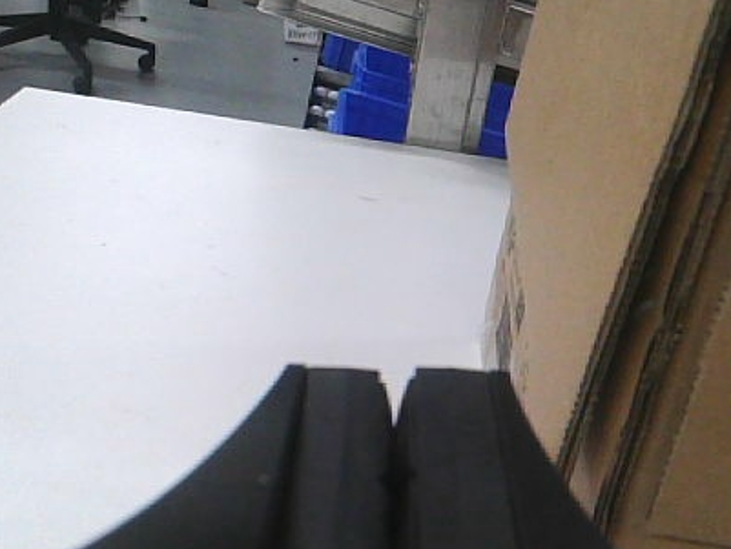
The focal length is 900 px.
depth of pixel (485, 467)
Roughly 9.3 cm.
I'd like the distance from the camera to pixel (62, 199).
Roughly 56.4 cm.
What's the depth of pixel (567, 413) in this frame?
Roughly 21.0 cm.
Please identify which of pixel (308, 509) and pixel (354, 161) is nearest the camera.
Pixel (308, 509).
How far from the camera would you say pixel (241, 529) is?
Roughly 7.7 cm.
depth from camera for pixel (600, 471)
Roughly 19.8 cm.
